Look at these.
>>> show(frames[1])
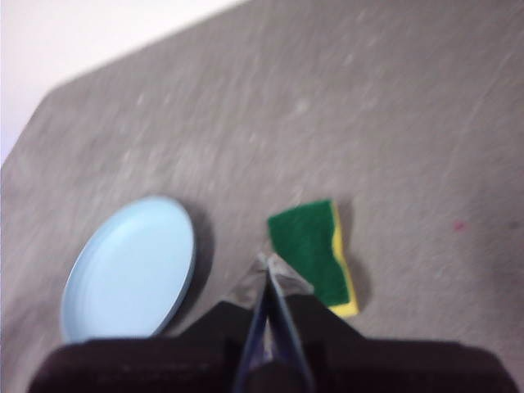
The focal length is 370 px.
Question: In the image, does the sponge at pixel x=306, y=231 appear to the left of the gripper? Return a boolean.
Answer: false

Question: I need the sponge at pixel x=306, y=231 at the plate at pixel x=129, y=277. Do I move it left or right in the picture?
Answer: left

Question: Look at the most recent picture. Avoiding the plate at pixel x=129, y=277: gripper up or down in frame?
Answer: up

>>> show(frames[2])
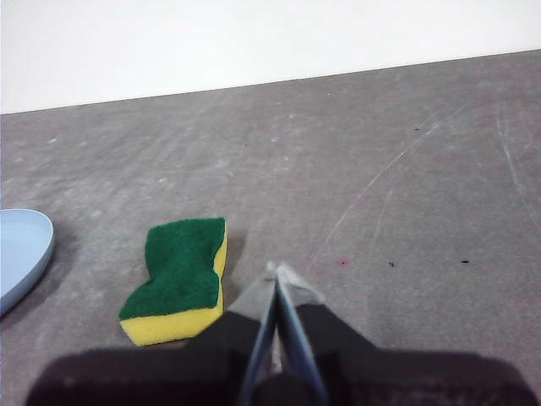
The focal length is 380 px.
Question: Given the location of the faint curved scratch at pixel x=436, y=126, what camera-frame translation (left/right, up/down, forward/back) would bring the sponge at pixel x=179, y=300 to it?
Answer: right 26.9 cm / up 16.3 cm / forward 23.4 cm

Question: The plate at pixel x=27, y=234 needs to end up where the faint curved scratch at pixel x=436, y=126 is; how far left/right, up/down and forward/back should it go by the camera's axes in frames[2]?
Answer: right 46.0 cm / up 13.0 cm / forward 9.7 cm

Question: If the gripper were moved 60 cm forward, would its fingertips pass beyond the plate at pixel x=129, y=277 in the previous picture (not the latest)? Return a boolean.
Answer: true

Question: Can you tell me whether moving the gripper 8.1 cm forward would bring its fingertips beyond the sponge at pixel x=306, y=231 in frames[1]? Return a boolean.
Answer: false

